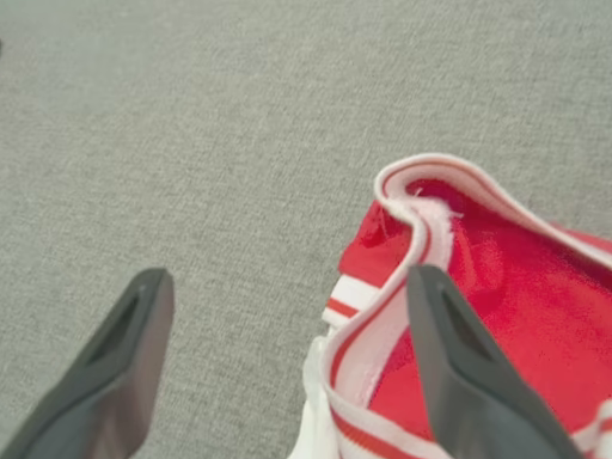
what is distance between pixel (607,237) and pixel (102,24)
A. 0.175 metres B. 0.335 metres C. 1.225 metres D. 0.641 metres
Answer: B.
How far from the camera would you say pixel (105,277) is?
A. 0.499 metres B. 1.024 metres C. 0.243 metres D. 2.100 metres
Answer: C.
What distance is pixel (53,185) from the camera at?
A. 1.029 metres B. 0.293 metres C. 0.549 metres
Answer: B.
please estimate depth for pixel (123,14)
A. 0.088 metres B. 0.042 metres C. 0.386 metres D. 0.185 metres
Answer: C.
